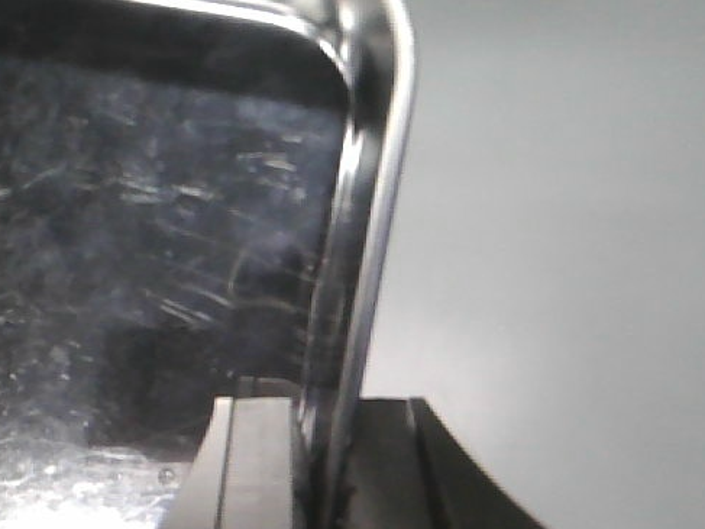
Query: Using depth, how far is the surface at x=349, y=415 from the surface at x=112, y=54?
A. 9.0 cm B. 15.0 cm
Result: A.
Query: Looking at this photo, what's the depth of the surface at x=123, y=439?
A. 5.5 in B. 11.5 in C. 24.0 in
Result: A.
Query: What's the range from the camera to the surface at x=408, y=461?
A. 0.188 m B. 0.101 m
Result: B.
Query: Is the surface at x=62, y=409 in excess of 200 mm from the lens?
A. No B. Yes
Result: A.
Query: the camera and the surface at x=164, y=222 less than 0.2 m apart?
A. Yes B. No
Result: A.
